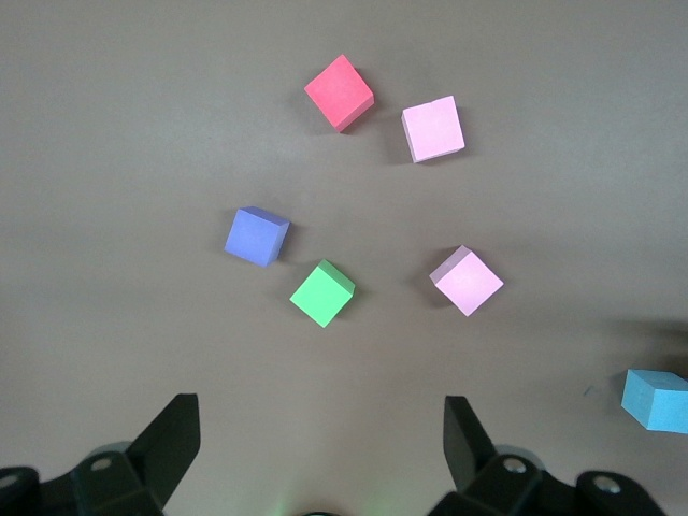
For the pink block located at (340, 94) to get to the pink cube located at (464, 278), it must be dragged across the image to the right.
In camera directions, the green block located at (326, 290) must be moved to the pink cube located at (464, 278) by 7 in to the right, 1 in up and 1 in back.
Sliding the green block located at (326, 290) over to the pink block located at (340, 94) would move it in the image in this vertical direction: up.
